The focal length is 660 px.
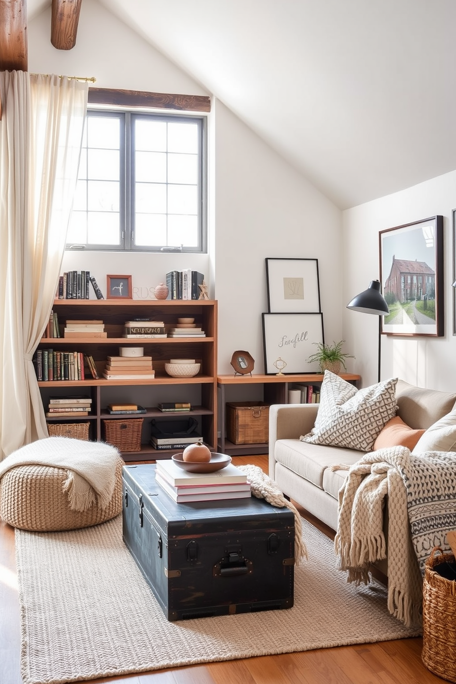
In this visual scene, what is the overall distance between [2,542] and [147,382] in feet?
6.69

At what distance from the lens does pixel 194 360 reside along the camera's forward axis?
5.37 metres

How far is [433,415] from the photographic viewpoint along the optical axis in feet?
10.6

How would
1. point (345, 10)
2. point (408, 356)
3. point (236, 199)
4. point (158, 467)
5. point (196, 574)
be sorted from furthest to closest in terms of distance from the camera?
1. point (236, 199)
2. point (408, 356)
3. point (345, 10)
4. point (158, 467)
5. point (196, 574)

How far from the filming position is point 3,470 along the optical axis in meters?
3.42

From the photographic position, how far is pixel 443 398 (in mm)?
3232

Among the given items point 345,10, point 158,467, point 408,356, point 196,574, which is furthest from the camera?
point 408,356

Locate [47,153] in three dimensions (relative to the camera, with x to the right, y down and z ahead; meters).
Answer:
(-1.35, -1.40, 4.94)

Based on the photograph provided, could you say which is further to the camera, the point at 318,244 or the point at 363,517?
the point at 318,244

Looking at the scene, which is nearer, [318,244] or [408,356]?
[408,356]

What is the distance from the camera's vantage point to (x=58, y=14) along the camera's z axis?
15.5 ft

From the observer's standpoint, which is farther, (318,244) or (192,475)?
(318,244)

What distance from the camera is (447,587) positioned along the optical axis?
6.42 feet

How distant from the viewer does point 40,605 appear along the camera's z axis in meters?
2.47

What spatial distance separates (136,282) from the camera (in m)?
5.45

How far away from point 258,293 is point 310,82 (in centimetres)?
185

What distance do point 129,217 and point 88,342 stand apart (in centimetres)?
118

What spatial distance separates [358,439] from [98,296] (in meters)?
2.48

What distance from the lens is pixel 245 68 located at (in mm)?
4691

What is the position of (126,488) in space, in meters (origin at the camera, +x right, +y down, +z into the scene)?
(-0.48, 0.69, 3.13)

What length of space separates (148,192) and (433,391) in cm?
317

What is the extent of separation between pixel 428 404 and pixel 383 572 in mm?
1115

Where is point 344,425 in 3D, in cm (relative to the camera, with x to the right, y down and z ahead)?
(62, 44, 348)
